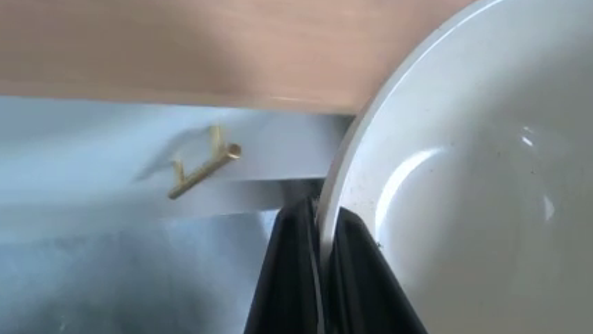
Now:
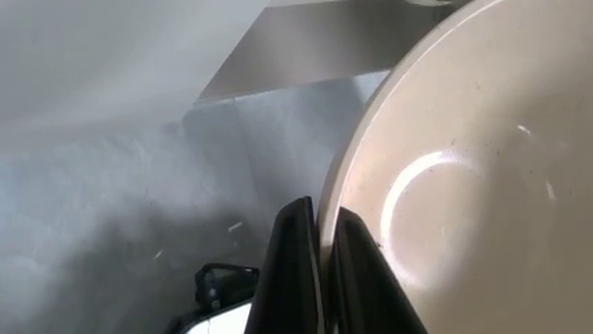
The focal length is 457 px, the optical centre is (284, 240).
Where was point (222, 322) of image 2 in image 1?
out of view
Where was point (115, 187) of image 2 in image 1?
[55, 277]
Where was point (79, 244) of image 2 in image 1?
[16, 320]
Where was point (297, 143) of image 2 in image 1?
[207, 257]
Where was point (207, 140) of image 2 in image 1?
[136, 248]
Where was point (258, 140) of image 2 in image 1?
[177, 252]
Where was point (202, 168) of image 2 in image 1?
[129, 269]
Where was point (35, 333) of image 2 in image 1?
out of view
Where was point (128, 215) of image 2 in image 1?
[61, 300]
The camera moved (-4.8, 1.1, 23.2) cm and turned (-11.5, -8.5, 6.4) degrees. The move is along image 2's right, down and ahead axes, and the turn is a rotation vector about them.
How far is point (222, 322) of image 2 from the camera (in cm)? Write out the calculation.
Same point in image 1: out of view, so can't triangulate
Depth ~ 51.9 cm
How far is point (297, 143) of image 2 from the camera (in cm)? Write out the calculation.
Same point in image 1: (207, 257)
Lens distortion: small
Corrected for the turn = (207, 257) rotated by (11.5, 8.5, -6.4) degrees = (272, 170)
Parallax in y = 170 - 143 = 27 px
Pixels from centre = 170 - 240 = -70 px
Depth = (focal length * move down - pixels from centre * move ahead) / parallax = (457 * 1.1 - (-70) * 23.2) / 27 = (502.7 - (-1624)) / 27 = 2126.7 / 27 = 78.8 cm
